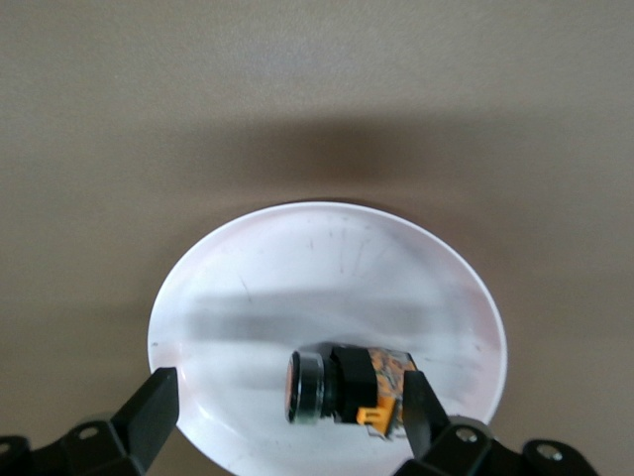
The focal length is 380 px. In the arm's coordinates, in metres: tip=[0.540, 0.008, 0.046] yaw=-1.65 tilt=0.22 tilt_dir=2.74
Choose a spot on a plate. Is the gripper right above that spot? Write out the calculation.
Plate: pixel (287, 278)
Spot straight below the gripper: (304, 321)
Gap right in the picture ≈ -0.008 m
Gap up in the picture ≈ 0.026 m
Picture right, in the arm's axes = (cos(yaw), sin(yaw)) = (cos(-1.65), sin(-1.65)) = (-0.079, -0.997)
Picture up, in the arm's axes = (-sin(yaw), cos(yaw)) = (0.997, -0.079)
Move = gap right × picture right + gap up × picture up = -0.008 × (-0.079, -0.997) + 0.026 × (0.997, -0.079) = (0.027, 0.006) m
Target = tip + move = (0.540, 0.008) + (0.027, 0.006) = (0.567, 0.014) m
Length of the move = √(0.027² + 0.006²) = 0.028 m
Lined up (within 0.02 m)? 0.028 ≥ 0.02, so no
